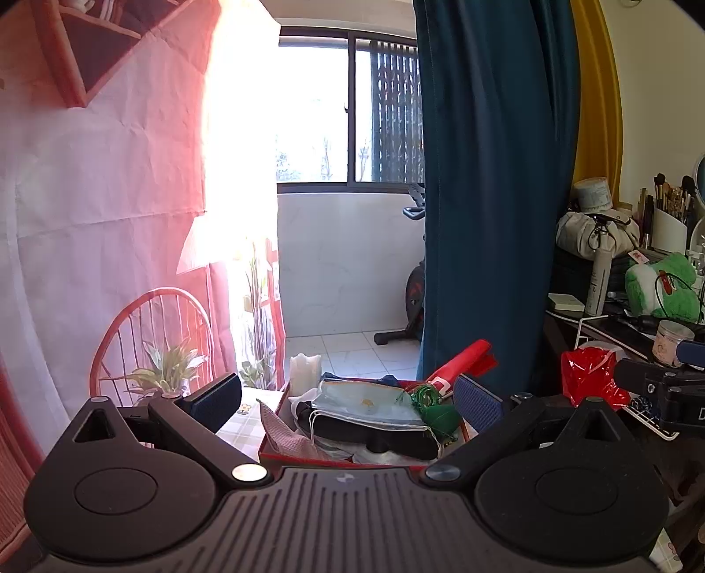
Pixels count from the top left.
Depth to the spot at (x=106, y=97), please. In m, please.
It's about 0.35 m away.

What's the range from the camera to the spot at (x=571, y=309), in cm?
Its depth is about 64 cm.

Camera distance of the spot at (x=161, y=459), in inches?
It's 2 in away.

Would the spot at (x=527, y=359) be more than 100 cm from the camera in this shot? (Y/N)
N.

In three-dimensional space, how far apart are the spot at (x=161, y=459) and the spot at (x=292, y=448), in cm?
That's roughly 42 cm.

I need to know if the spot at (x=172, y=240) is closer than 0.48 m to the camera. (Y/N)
N.

